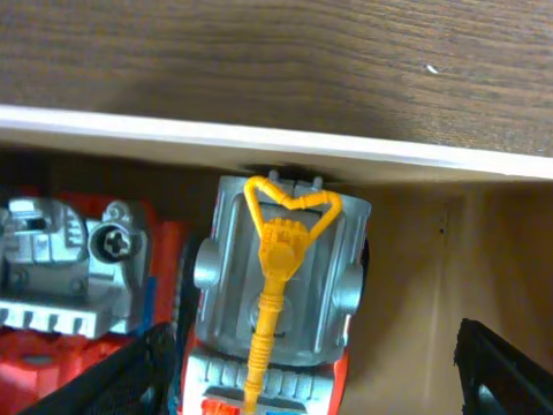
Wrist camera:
Q: How far off is the point at 402,223 from the point at 22,311?
[1] 34.7 centimeters [2] 14.3 centimeters [3] 9.2 centimeters [4] 22.3 centimeters
A: 2
Q: How far off is the point at 247,19 from the point at 163,16?
[1] 2.6 centimeters [2] 3.9 centimeters [3] 5.9 centimeters [4] 8.9 centimeters
A: 2
Q: How far off is the point at 61,394 from the point at 272,247?
[1] 11.3 centimeters [2] 5.3 centimeters [3] 24.0 centimeters
A: 2
Q: how far away is the point at 272,247 from the camera in this shot
[1] 17.0 centimeters [2] 10.0 centimeters
A: 2
Q: distance from camera to the point at 22,311?
[1] 11.2 centimeters [2] 6.9 centimeters
A: 1
Q: What is the distance between the camera and the point at 204,19?
[1] 17.5 centimeters [2] 11.5 centimeters [3] 7.5 centimeters [4] 26.7 centimeters
A: 1
Q: ok so the point at 247,19 and the point at 61,394, which one is further away from the camera in this shot
[1] the point at 247,19 [2] the point at 61,394
A: 1
